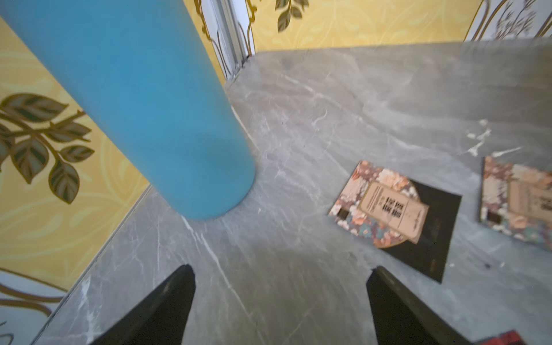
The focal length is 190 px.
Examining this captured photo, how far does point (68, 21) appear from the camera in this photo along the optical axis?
82 millimetres

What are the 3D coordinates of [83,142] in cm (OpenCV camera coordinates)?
(-22.3, -2.7, 22.0)

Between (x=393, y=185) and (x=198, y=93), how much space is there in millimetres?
188

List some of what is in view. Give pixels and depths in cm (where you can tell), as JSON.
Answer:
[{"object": "tall blue cylindrical vase", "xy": [134, 98], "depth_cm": 10.7}, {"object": "beige-flowered black square sachet", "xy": [519, 200]}]

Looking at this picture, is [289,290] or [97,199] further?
[97,199]

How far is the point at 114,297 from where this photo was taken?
0.544ft

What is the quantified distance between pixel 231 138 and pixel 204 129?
0.100 feet

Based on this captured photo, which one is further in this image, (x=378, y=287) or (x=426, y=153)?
(x=426, y=153)

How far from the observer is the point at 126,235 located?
0.203 m

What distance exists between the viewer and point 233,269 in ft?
0.540

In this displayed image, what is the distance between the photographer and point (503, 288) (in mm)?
129

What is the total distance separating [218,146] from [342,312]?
0.146 metres

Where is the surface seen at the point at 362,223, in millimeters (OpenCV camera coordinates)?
(75, 46, 170)

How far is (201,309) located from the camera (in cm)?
15.0

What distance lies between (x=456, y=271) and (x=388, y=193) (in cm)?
7.0

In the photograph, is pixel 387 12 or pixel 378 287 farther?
pixel 387 12

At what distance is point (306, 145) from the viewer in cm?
24.1

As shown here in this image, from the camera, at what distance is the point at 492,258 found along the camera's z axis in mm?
140
